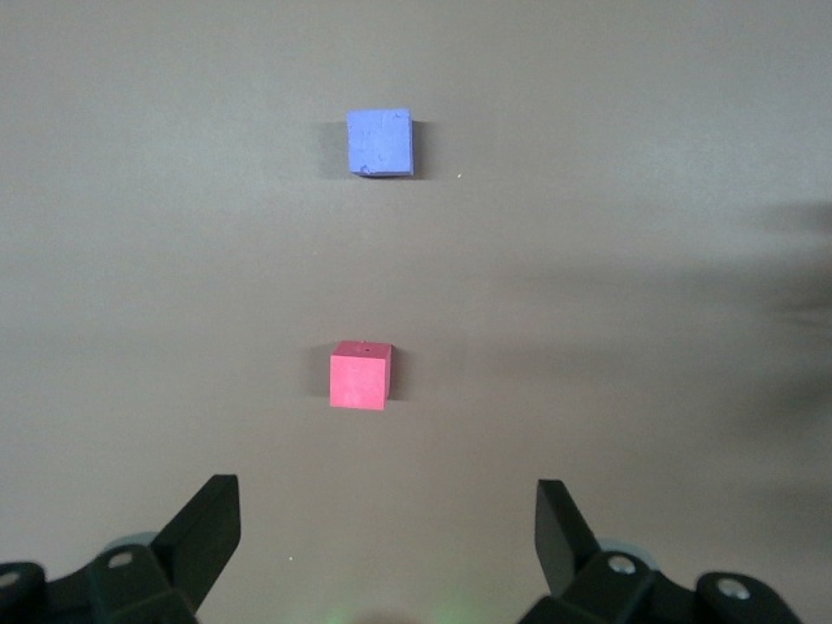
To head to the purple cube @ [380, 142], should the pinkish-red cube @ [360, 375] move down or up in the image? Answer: Up.
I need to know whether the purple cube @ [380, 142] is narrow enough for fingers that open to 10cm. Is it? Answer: Yes.
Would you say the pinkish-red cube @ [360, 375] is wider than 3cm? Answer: Yes.
